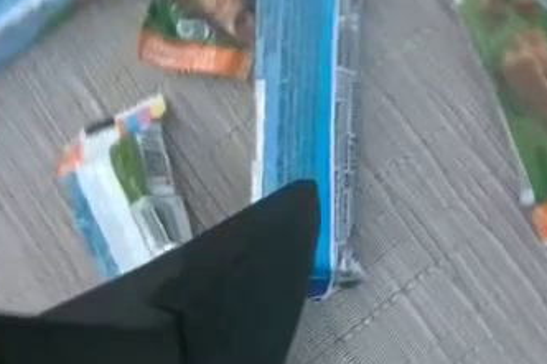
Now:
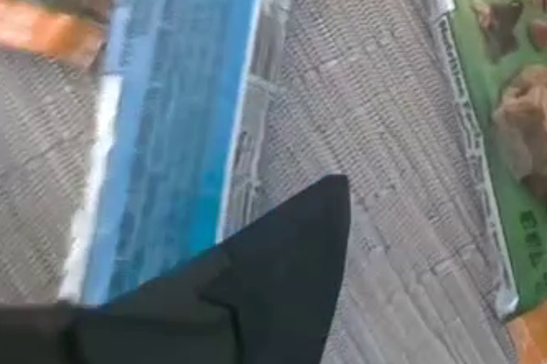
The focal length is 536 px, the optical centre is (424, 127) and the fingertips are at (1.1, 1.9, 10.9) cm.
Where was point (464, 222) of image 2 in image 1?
[496, 147]
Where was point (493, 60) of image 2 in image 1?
[493, 31]
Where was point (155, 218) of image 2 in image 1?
[295, 158]
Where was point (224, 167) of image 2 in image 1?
[329, 125]
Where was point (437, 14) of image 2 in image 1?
[455, 7]
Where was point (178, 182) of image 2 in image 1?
[305, 136]
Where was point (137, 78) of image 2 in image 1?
[273, 78]
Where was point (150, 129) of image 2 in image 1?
[285, 107]
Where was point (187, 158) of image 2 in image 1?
[307, 122]
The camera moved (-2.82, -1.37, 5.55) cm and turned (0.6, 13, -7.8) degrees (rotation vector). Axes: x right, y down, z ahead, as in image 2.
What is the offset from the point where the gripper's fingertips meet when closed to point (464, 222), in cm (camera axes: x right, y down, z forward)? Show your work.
Match in image 1: (496, 147)
Lens distortion: small
Corrected for the turn = (496, 147) rotated by (-0.6, -13, 7.8) degrees = (370, 154)
Disparity in x = 370 − 464 = -94 px
Pixels from centre = 370 − 424 = -54 px
Depth = (focal length × move right − pixels from centre × move ahead) / disparity = (536 × (-2.82) − (-54) × 5.55) / (-94) = (-1511.52 − (-299.7)) / (-94) = -1211.82 / (-94) = 12.9 cm
Right of the camera = (x − centre x) × depth / focal length = (464 − 424) × 12.9 / 536 = 1.0 cm
Down from the camera = (y − centre y) × depth / focal length = (222 − 127) × 12.9 / 536 = 2.3 cm
Offset = (right, down, depth) − fingertips = (1.0, 2.3, 12.9) − (1.1, 1.9, 10.9) = (-0.1, 0.4, 2.0) cm
Would the fingertips close on that exact spot? no
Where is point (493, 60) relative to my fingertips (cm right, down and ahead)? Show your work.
Match in image 1: (493, 31)
Lens distortion: small
Corrected for the turn = (493, 31) rotated by (-0.6, -13, 7.8) degrees = (383, 39)
Disparity in x = 383 − 493 = -110 px
Pixels from centre = 383 − 424 = -41 px
Depth = (focal length × move right − pixels from centre × move ahead) / disparity = (536 × (-2.82) − (-41) × 5.55) / (-110) = (-1511.52 − (-227.55)) / (-110) = -1283.97 / (-110) = 11.7 cm
Right of the camera = (x − centre x) × depth / focal length = (493 − 424) × 11.7 / 536 = 1.5 cm
Down from the camera = (y − centre y) × depth / focal length = (60 − 127) × 11.7 / 536 = -1.5 cm
Offset = (right, down, depth) − fingertips = (1.5, -1.5, 11.7) − (1.1, 1.9, 10.9) = (0.4, -3.4, 0.8) cm
Would the fingertips close on that exact spot? no
